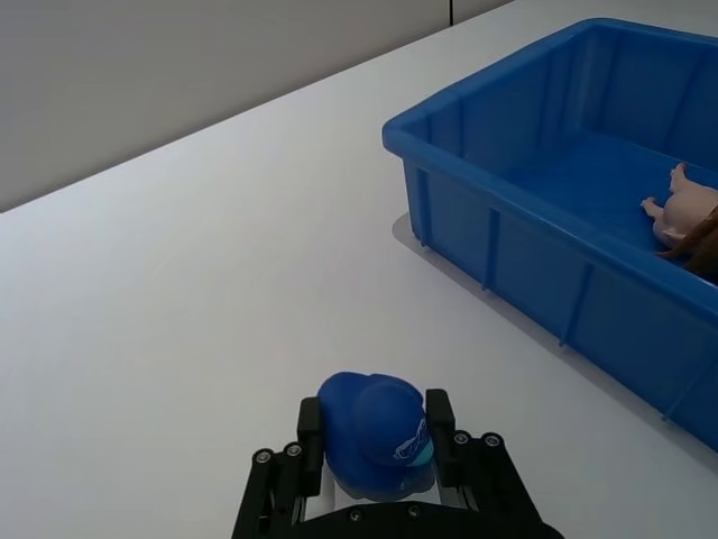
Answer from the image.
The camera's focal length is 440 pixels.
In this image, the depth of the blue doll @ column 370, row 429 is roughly 0.15 metres.
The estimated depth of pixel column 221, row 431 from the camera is 0.19 metres.
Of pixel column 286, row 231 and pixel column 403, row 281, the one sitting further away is pixel column 286, row 231.
